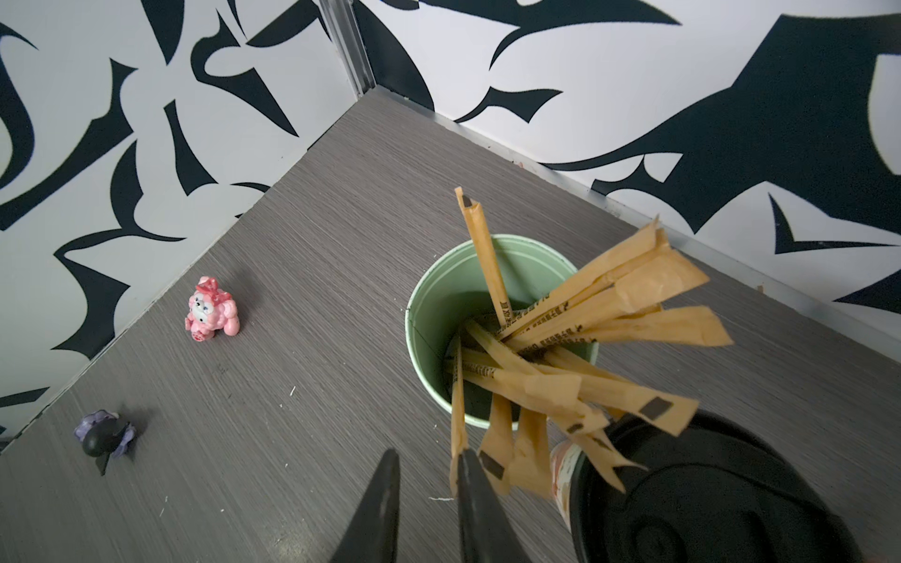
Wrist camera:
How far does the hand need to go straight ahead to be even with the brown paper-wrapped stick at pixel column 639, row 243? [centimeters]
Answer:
5.8 centimeters
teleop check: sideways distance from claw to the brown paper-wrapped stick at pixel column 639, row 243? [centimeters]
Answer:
8.2 centimeters right
